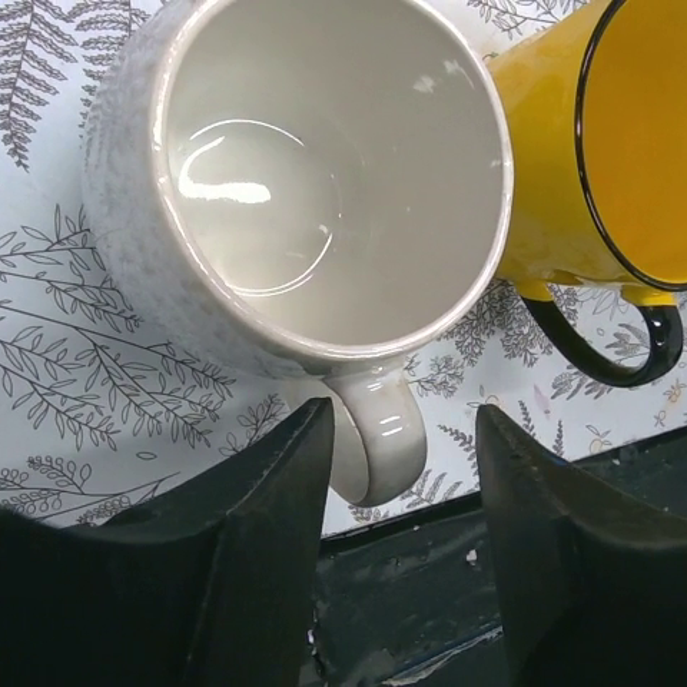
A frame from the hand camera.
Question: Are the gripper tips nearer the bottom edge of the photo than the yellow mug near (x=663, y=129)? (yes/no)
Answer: Yes.

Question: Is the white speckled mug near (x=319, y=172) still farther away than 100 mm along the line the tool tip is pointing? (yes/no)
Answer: No.

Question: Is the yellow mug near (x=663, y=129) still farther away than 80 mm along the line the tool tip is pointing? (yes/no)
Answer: Yes.

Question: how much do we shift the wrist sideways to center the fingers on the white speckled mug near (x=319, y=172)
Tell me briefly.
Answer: Approximately 27 mm to the left.

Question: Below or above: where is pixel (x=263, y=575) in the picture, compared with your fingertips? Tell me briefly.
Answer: Pixel (x=263, y=575) appears below the fingertips in the picture.

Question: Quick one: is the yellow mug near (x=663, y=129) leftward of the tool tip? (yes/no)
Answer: No.

